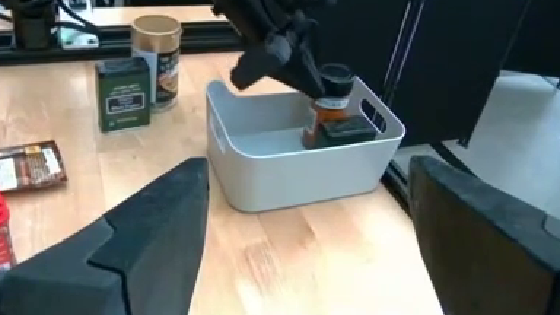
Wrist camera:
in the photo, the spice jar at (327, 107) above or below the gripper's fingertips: Above.
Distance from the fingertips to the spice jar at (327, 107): 40 cm.
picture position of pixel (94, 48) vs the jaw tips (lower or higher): Higher.
